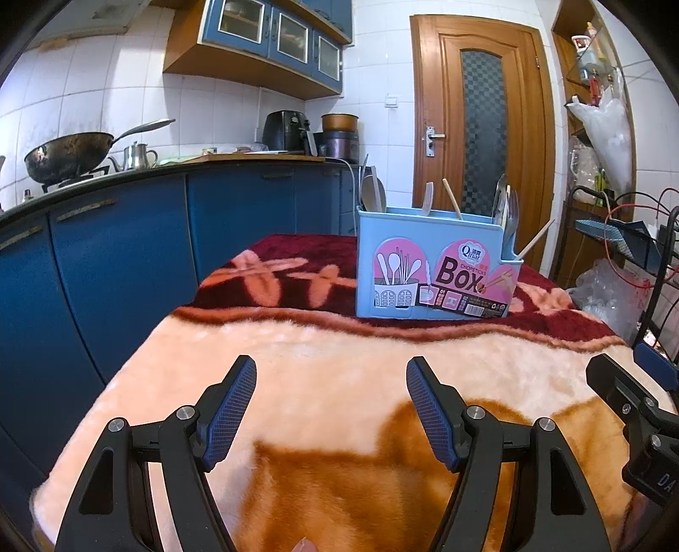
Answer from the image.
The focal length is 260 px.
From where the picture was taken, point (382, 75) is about 1226 millimeters away.
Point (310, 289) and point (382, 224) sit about 126 millimeters from each other.
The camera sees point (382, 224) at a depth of 228 millimeters.
